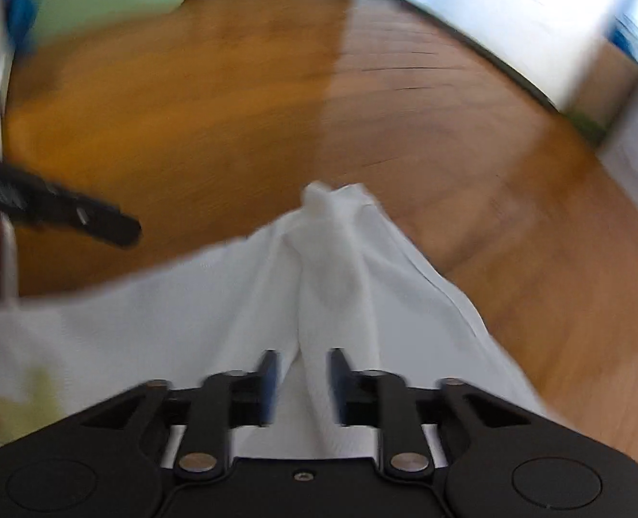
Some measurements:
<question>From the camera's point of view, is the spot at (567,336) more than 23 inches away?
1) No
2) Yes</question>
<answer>1)</answer>
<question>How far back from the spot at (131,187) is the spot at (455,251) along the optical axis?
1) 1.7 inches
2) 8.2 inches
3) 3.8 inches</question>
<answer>1)</answer>
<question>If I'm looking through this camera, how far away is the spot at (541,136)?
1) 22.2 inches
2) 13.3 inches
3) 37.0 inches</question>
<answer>1)</answer>
